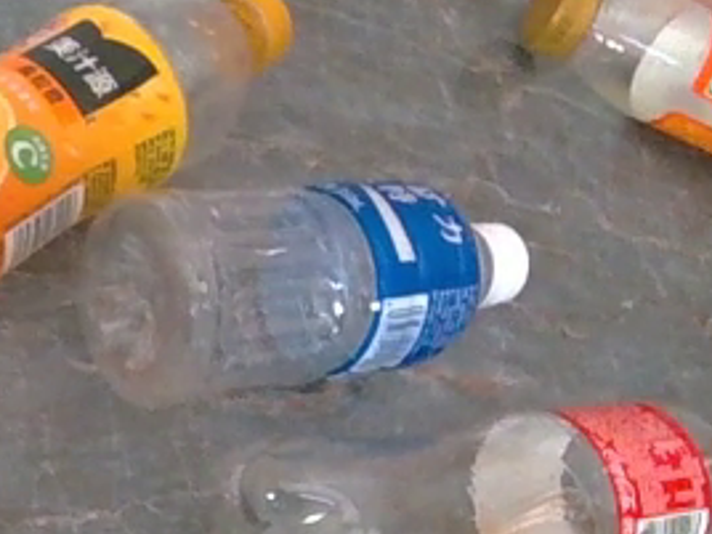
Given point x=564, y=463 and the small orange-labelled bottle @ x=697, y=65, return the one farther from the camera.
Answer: That would be the small orange-labelled bottle @ x=697, y=65.
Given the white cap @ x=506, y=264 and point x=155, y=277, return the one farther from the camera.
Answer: That would be the white cap @ x=506, y=264.
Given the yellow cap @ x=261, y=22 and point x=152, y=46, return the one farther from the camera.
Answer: That would be the yellow cap @ x=261, y=22.
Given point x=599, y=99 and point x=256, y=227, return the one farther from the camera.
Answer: That would be point x=599, y=99.
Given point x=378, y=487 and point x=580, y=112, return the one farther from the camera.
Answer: That would be point x=580, y=112.
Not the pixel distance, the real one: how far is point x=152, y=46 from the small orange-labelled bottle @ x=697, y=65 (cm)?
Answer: The distance is about 30.1 centimetres.
